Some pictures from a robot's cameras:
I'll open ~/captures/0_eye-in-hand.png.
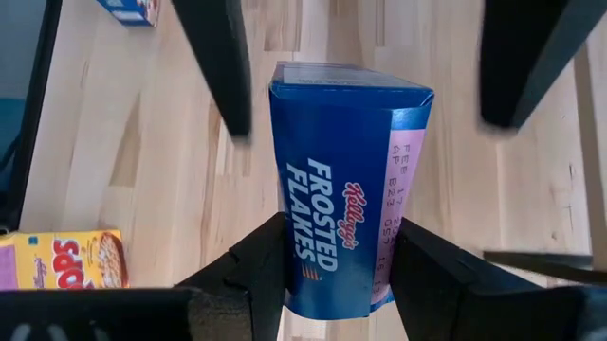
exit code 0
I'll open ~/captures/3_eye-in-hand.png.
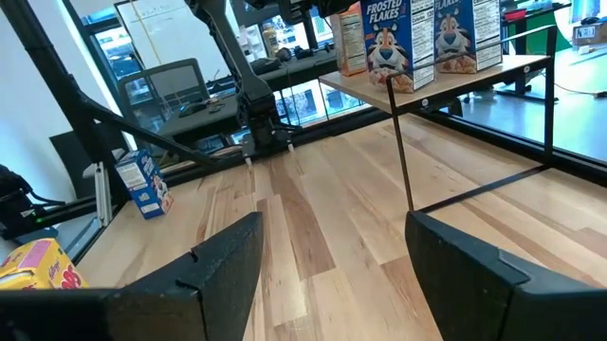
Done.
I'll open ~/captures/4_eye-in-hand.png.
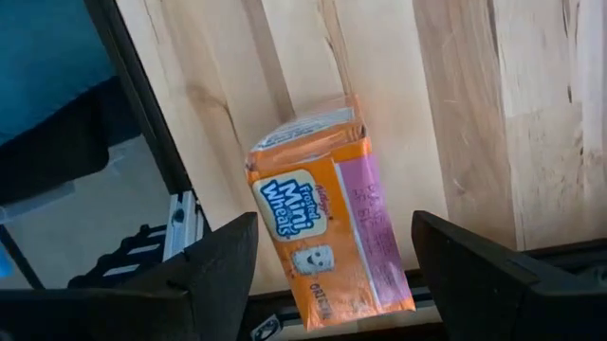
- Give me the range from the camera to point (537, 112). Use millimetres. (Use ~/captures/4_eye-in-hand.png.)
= 193
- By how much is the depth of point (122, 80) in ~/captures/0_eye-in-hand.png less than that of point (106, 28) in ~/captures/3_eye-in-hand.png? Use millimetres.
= 2665
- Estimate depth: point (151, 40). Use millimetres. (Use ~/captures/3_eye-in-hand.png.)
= 2727
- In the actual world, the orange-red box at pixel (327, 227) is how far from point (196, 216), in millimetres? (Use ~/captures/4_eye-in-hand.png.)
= 177
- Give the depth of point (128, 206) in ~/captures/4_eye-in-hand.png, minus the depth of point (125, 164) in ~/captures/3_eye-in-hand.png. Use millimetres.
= 597
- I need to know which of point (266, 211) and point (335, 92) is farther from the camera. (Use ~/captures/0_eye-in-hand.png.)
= point (266, 211)
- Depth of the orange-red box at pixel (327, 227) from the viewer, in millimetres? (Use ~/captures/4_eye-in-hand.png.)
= 98
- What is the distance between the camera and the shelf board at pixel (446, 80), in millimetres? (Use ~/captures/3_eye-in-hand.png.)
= 374
